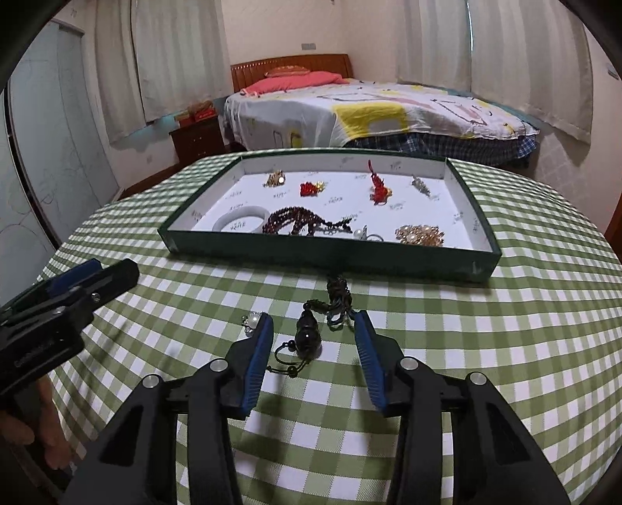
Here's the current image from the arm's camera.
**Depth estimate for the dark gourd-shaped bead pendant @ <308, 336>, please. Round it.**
approx. 0.14 metres

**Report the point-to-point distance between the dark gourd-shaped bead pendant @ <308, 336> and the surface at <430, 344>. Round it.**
approx. 0.08 metres

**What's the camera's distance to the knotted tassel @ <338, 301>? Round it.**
approx. 0.17 metres

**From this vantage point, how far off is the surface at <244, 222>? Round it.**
approx. 0.26 metres

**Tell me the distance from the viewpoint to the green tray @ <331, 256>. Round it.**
approx. 0.18 metres

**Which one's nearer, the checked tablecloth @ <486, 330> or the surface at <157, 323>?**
the checked tablecloth @ <486, 330>

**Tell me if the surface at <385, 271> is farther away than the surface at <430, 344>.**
yes

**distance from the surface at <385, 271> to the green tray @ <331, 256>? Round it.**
approx. 0.04 metres

